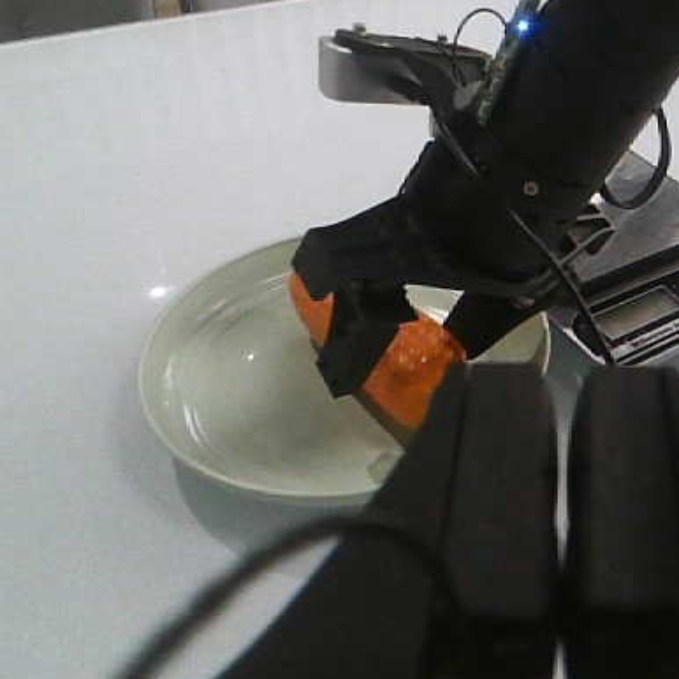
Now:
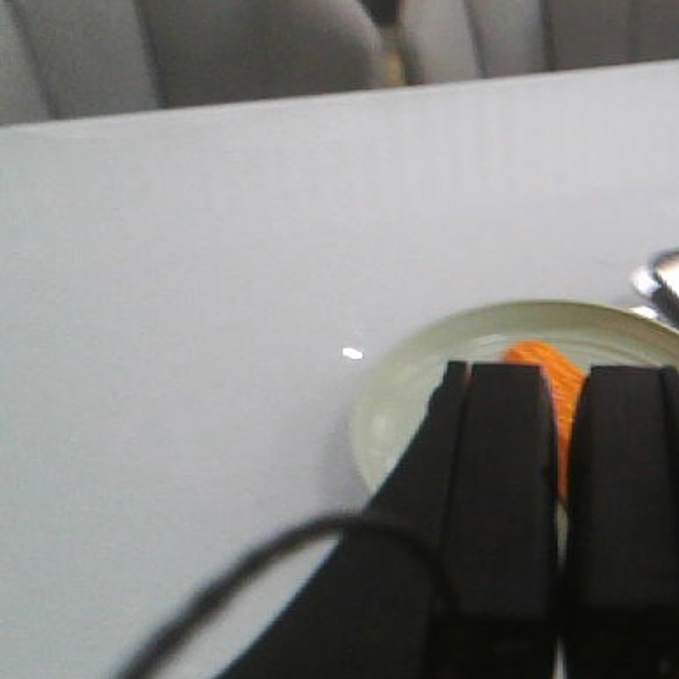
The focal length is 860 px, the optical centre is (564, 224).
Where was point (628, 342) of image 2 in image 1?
hidden
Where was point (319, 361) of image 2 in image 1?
[105, 314]
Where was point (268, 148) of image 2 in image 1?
[26, 93]
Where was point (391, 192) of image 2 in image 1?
[172, 130]
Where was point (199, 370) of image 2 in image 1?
out of view
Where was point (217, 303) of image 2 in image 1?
out of view
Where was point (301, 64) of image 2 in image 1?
out of view
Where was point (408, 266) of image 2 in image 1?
[197, 206]
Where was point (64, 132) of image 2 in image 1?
out of view
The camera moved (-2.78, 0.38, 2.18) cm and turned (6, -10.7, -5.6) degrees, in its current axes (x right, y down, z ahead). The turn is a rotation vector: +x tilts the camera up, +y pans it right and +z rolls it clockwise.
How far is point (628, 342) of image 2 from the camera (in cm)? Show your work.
In image 1: hidden, so can't triangulate
Depth ≈ 49.7 cm
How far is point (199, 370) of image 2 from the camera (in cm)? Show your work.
In image 1: out of view, so can't triangulate
Depth ≈ 49.6 cm
